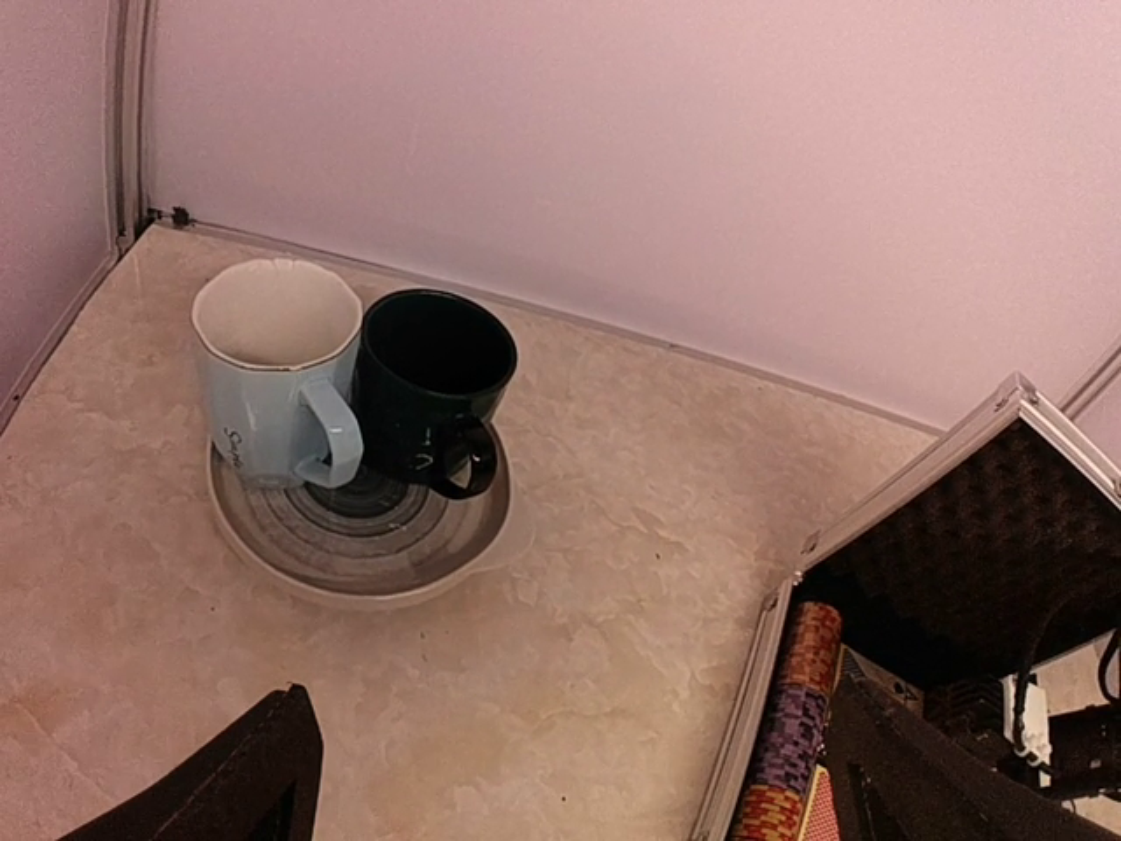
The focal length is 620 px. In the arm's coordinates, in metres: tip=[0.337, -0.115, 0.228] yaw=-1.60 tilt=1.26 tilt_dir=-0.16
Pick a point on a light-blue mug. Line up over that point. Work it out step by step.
Light-blue mug: pixel (277, 323)
Spot straight below the gripper: (396, 836)
Gap right in the image ≈ -0.110 m
Gap up in the image ≈ 0.218 m
Image right, in the arm's axes = (cos(yaw), sin(yaw)) = (cos(-1.60), sin(-1.60)) = (-0.029, -1.000)
Image up, in the arm's axes = (-sin(yaw), cos(yaw)) = (1.000, -0.029)
Move = gap right · image right + gap up · image up = -0.110 · (-0.029, -1.000) + 0.218 · (1.000, -0.029) = (0.221, 0.104) m
New position = tip + move = (0.337, -0.115) + (0.221, 0.104) = (0.558, -0.011) m
Length of the move = √(0.221² + 0.104²) = 0.244 m
Lined up to begin with (within 0.02 m)? 0.244 ≥ 0.02, so no
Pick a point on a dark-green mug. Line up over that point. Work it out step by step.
Dark-green mug: pixel (438, 358)
Spot straight below the gripper: (396, 836)
Gap right in the image ≈ -0.019 m, ignoring height (the point only appears right of the landing spot because of the viewpoint)
Gap up in the image ≈ 0.260 m
Image right, in the arm's axes = (cos(yaw), sin(yaw)) = (cos(-1.60), sin(-1.60)) = (-0.029, -1.000)
Image up, in the arm's axes = (-sin(yaw), cos(yaw)) = (1.000, -0.029)
Move = gap right · image right + gap up · image up = -0.019 · (-0.029, -1.000) + 0.260 · (1.000, -0.029) = (0.261, 0.011) m
New position = tip + move = (0.337, -0.115) + (0.261, 0.011) = (0.598, -0.104) m
Length of the move = √(0.261² + 0.011²) = 0.261 m
Lined up to begin with (within 0.02 m)? 0.261 ≥ 0.02, so no
